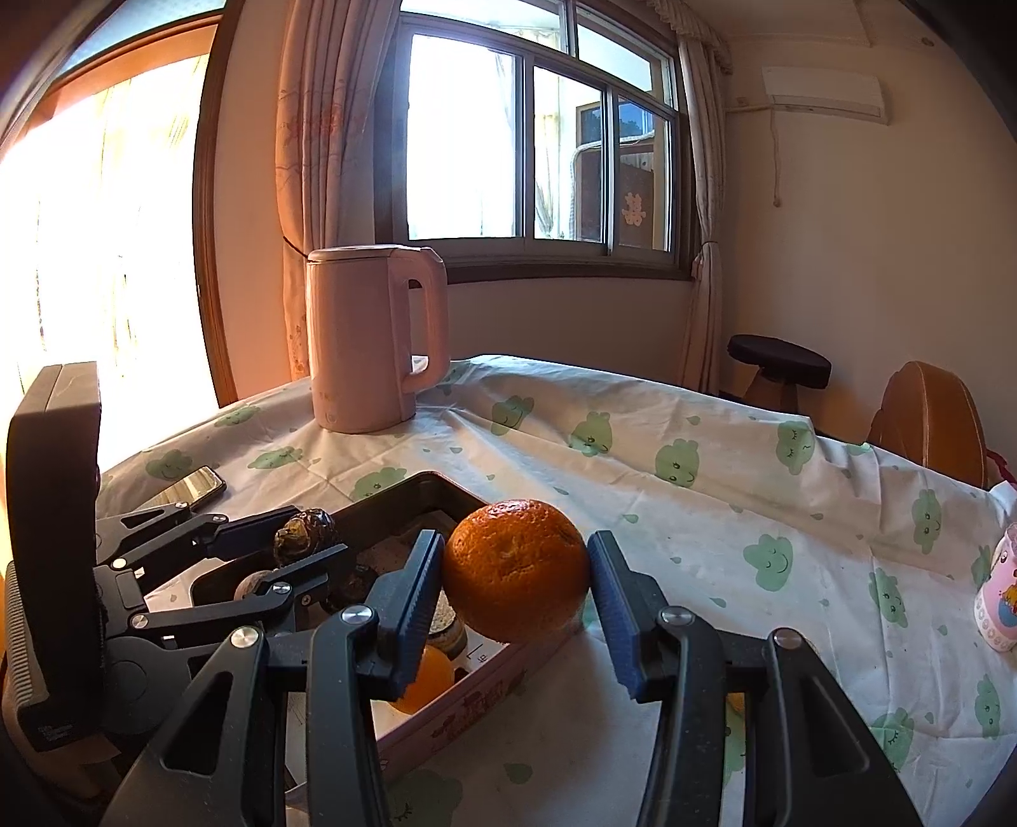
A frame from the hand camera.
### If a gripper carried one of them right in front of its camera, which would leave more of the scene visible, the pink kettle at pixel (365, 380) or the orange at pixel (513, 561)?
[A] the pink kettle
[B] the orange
[B] the orange

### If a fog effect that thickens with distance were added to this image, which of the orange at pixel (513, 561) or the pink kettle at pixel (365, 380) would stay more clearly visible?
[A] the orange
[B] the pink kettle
[A] the orange

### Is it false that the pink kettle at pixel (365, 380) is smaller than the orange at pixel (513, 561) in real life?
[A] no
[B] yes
[B] yes

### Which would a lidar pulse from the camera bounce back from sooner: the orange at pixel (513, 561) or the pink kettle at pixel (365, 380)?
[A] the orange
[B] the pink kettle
[A] the orange

